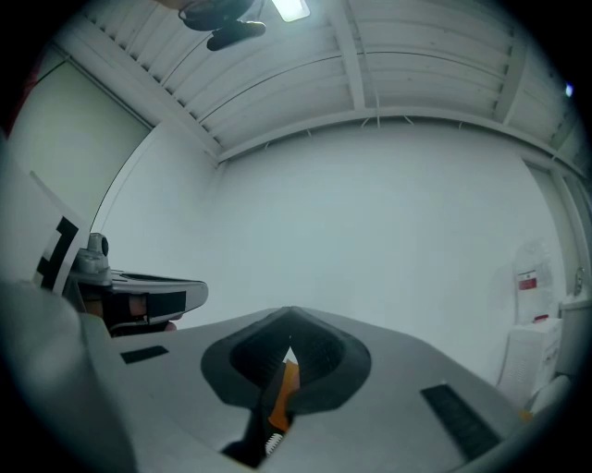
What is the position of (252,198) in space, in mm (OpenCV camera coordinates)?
(-386, -346, 1203)

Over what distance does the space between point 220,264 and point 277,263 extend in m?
0.55

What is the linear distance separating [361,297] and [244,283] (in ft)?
2.49

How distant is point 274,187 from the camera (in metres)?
1.14

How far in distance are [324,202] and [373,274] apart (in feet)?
1.78

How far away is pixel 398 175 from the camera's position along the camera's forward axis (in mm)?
776

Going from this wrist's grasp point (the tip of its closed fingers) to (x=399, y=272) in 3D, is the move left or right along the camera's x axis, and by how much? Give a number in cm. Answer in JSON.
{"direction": "right", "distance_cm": 54.1}

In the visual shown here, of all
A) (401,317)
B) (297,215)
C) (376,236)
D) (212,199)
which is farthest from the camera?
(212,199)

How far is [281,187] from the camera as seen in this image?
3.653ft

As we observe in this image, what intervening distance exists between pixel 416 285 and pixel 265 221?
3.438ft

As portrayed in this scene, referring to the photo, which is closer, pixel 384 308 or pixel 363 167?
pixel 384 308

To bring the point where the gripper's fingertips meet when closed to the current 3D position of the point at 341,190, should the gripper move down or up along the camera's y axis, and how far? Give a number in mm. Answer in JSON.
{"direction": "up", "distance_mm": 364}

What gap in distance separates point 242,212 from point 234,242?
27.5 cm

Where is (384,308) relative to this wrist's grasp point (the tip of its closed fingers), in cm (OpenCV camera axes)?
(44.9, 30.5, 47.9)

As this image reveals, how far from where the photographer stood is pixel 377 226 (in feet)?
2.41

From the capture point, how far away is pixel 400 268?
2.039ft

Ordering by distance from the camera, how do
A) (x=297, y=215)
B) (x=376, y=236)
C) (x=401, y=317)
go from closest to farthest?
(x=401, y=317) → (x=376, y=236) → (x=297, y=215)

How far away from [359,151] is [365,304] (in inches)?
42.70

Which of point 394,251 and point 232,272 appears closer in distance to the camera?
point 394,251

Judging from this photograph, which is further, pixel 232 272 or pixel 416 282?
pixel 232 272

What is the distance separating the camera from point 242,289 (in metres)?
0.93

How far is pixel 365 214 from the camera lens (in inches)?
30.94

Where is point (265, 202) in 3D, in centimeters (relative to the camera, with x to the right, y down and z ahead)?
(-24.7, -27.9, 112.0)

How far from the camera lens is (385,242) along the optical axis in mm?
694

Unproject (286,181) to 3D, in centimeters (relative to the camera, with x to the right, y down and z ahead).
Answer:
(-8.0, -45.9, 111.5)

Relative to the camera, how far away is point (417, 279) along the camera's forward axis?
1.860ft

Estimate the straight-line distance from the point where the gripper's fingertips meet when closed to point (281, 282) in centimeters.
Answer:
77.4
